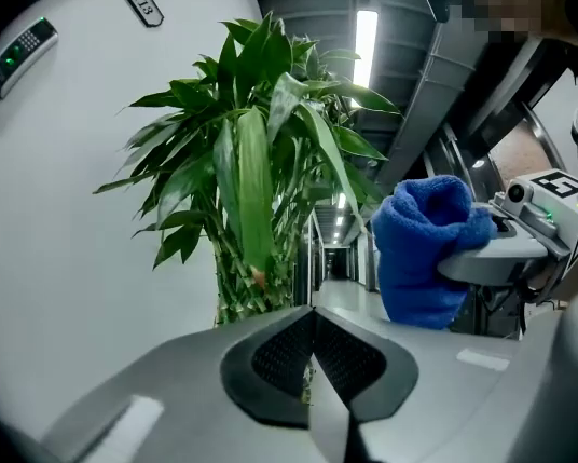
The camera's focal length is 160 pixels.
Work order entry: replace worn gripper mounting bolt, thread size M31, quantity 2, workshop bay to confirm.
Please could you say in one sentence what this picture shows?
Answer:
It shows a robot gripper's view of a green leafy plant and a blue cloth held by a second gripper, with a long indoor corridor behind.
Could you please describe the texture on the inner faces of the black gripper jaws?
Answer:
The inner faces of the black jaws have a fine pattern of small raised bumps or dots.
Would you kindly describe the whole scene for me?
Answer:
A gripper with black jaws points towards a leafy green plant with a cluster of upright stalks, next to a pale wall. On the right, a bunched blue cloth is held by another pale robotic gripper. Behind them, a long corridor with ceiling lights stretches into the background.
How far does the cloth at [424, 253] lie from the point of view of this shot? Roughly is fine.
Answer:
8 cm
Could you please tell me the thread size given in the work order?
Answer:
The thread size is M31.
